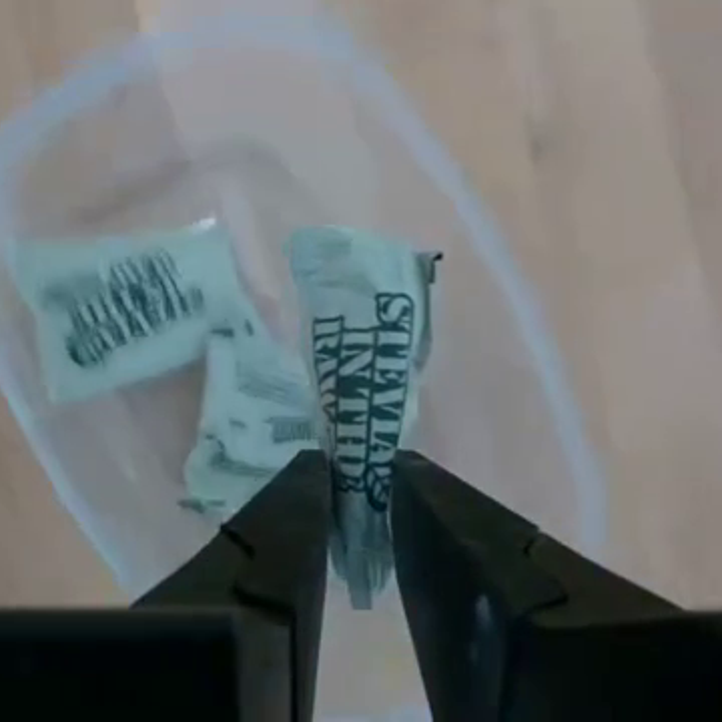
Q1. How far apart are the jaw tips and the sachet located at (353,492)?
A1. The gap between the jaw tips and the sachet located at (353,492) is about 0.3 in.

